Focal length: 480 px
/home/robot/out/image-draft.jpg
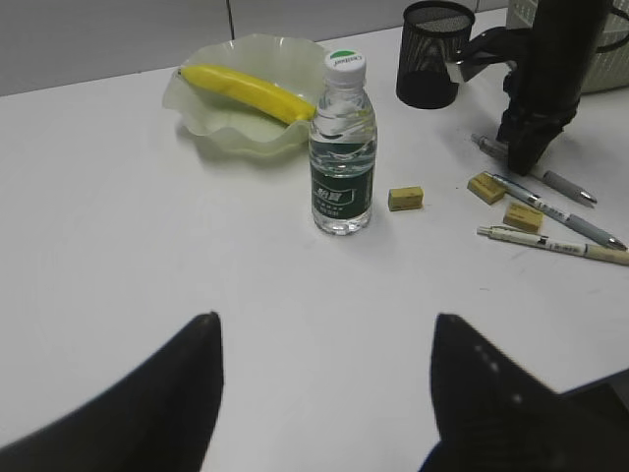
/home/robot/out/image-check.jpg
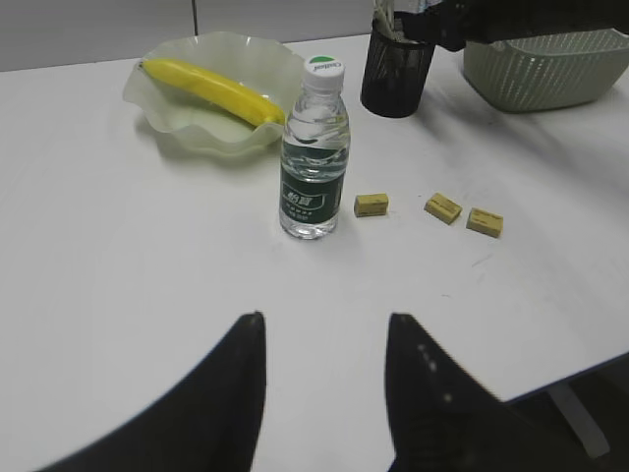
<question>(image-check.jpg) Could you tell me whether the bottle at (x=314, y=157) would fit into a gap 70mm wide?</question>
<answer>Yep.</answer>
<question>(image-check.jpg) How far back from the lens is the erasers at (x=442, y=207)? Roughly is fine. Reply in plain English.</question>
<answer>Its depth is about 494mm.</answer>
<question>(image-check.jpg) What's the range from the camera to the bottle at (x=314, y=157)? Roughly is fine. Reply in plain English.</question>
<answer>I'd estimate 392mm.</answer>
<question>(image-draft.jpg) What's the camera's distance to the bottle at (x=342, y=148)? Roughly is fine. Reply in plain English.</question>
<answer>Maybe 391mm.</answer>
